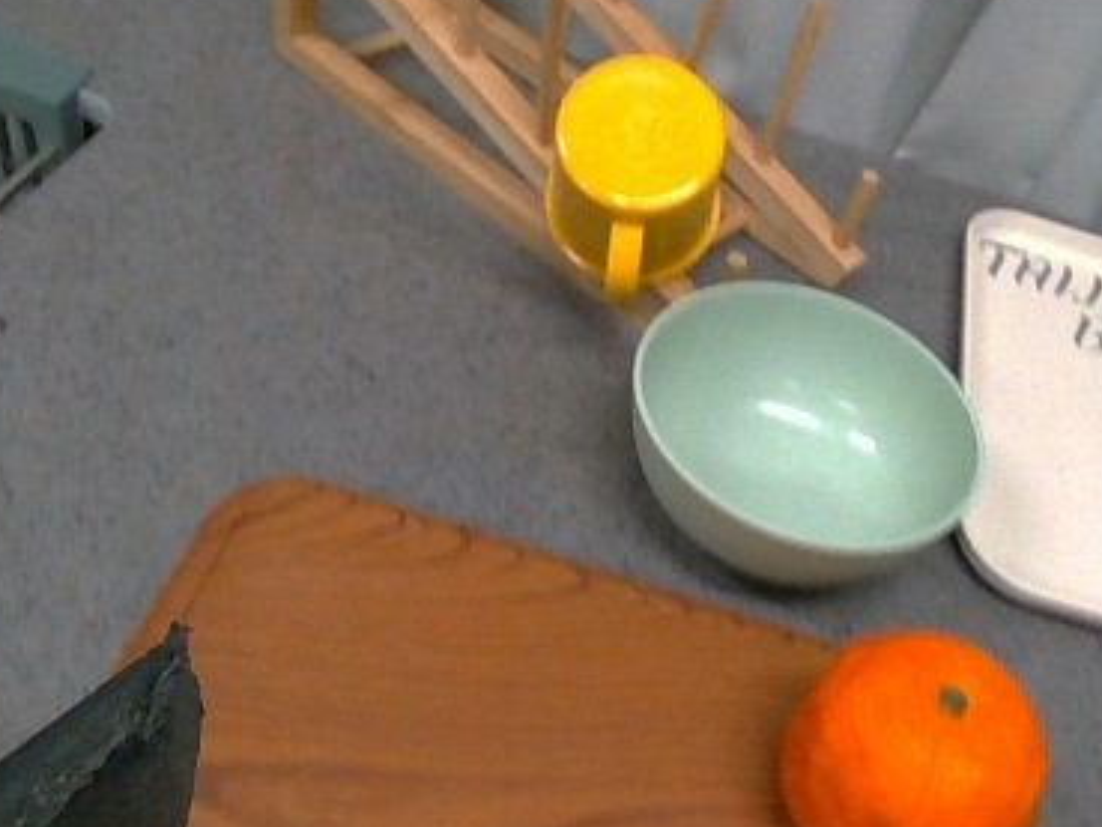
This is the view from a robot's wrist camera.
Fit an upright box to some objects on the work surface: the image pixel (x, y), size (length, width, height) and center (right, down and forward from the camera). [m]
1. light green bowl: [798, 434], [0.138, 0.131, 0.056], [0.094, 0.017, 0.464] m

